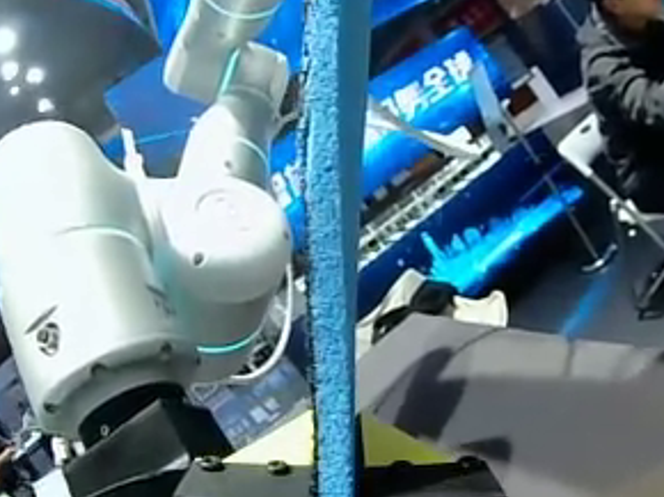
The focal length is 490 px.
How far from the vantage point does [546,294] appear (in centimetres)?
233.1

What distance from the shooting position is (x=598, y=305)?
188.7cm

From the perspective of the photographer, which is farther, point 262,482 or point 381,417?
point 381,417

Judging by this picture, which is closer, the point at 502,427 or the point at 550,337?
the point at 502,427

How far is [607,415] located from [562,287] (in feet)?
7.147

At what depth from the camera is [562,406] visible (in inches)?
14.98

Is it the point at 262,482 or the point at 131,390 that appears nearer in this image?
the point at 262,482

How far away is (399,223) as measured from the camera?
2.435 m

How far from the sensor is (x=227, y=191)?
324mm

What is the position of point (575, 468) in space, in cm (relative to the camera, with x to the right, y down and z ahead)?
(18.0, 16.6, 30.3)

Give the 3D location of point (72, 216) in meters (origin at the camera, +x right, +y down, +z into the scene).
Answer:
(-0.138, -0.016, 0.230)

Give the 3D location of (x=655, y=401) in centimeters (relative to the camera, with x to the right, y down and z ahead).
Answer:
(24.4, 11.9, 29.6)

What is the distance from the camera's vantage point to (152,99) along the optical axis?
2165 millimetres

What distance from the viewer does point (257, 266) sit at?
1.012ft

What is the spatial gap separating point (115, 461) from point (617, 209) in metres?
1.615

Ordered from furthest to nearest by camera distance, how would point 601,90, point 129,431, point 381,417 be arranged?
point 601,90 > point 381,417 > point 129,431

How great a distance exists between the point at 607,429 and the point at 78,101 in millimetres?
6190

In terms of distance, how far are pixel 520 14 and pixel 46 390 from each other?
560.2cm

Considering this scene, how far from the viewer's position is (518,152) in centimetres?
246.1

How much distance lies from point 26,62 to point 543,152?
5.082 m

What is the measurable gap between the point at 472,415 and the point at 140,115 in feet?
7.111

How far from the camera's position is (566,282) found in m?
2.277

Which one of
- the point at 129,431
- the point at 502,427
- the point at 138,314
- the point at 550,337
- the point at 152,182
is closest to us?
the point at 129,431
